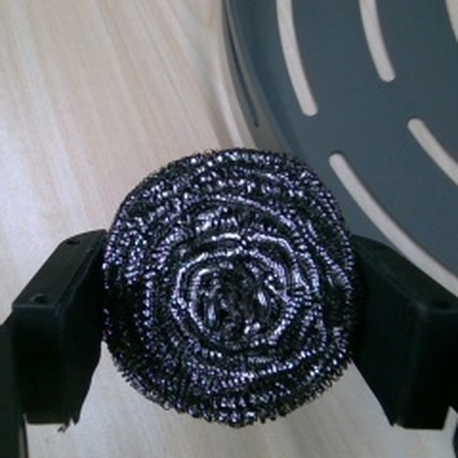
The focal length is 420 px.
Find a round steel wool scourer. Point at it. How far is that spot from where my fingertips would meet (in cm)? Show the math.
Where the fingertips would meet: pixel (211, 260), depth ~ 11.2 cm
Round steel wool scourer: pixel (231, 262), depth ~ 6.8 cm
Ahead = object depth - fingertip depth = 6.8 - 11.2 = -4.4 cm
Right of the fingertips ~ 0.0 cm
Down from the fingertips ~ -0.3 cm
Total distance = sqrt(ahead**2 + right**2 + down**2) = sqrt((-4.4)**2 + 0.0**2 + (-0.3)**2) = 4.4 cm
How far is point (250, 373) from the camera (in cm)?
6.8
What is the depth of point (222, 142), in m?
0.198
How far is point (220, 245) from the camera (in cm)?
6.9
